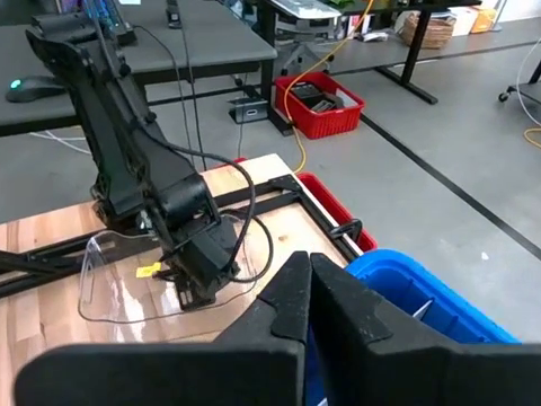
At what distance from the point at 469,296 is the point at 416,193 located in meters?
0.708

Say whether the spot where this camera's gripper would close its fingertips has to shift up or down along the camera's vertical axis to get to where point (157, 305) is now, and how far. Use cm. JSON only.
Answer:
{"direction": "down", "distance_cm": 15.7}

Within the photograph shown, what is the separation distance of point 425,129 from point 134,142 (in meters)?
2.691

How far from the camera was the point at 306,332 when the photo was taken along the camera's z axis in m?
0.064

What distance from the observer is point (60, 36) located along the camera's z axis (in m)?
0.429

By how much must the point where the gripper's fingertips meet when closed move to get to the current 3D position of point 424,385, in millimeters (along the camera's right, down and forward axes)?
(5, 1, -69)

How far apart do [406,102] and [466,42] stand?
1950 mm

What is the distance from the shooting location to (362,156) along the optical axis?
2.399 meters

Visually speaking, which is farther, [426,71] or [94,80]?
[426,71]

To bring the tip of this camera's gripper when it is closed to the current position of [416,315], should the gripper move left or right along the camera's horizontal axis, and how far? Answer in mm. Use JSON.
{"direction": "right", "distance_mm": 162}

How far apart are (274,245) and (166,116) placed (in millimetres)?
2144

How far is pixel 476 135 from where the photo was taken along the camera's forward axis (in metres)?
2.680

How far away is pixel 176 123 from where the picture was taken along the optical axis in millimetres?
2561

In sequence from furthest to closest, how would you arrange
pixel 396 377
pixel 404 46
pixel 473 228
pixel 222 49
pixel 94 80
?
pixel 404 46
pixel 473 228
pixel 222 49
pixel 94 80
pixel 396 377

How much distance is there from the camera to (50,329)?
1.905 ft

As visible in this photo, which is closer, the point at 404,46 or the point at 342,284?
the point at 342,284

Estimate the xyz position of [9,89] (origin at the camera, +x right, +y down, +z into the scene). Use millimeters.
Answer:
(-613, -266, 856)

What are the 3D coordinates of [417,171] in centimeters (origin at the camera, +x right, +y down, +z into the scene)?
(94.4, -19.9, 231.4)

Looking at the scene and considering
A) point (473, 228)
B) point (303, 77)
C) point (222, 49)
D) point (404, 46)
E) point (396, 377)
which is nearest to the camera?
point (396, 377)

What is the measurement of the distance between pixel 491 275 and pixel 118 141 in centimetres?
186.9

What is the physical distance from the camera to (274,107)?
264.4cm

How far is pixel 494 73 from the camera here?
3.565 meters

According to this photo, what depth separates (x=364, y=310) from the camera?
6.8 cm

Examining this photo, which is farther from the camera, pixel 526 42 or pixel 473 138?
pixel 526 42

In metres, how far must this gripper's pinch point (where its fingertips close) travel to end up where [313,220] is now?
0.694

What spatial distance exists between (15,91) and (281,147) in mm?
1743

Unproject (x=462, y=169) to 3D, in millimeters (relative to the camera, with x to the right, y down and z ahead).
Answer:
(1267, -219, 2366)
